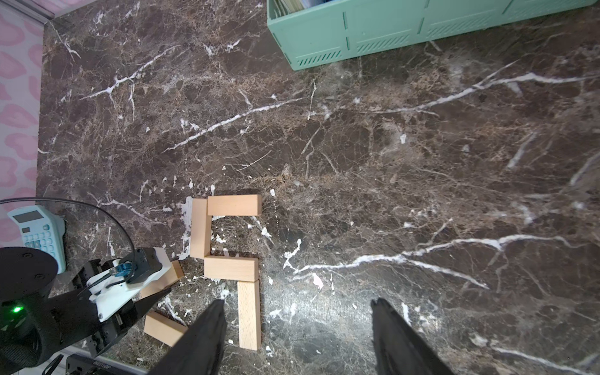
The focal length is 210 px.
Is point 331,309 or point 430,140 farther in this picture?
point 331,309

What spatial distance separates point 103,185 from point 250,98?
1.200ft

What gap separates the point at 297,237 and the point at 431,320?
186mm

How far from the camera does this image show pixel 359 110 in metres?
0.293

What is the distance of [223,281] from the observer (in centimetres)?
34.4

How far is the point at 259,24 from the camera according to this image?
345 mm

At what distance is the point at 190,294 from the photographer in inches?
14.28

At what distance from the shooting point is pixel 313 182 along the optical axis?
307mm

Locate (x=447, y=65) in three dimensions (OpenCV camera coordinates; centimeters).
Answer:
(17.9, -13.8, 26.4)

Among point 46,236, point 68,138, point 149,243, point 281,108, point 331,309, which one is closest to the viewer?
point 331,309

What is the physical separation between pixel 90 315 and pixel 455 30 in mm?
531

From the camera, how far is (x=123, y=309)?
275mm

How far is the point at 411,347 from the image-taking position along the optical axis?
0.219 ft

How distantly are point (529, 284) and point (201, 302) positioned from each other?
1.429 ft

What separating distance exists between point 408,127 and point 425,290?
0.187 m

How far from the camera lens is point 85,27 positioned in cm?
48.3

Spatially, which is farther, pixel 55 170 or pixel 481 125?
pixel 55 170

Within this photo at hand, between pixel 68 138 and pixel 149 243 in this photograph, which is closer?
pixel 149 243

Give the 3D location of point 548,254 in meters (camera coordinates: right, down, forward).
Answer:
(0.261, 0.065, 0.227)

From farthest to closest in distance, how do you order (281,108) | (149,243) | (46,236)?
(46,236)
(149,243)
(281,108)

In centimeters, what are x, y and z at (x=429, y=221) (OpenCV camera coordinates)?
(15.6, 3.8, 26.2)

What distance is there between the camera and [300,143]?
1.036ft

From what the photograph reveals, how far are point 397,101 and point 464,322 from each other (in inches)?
10.12
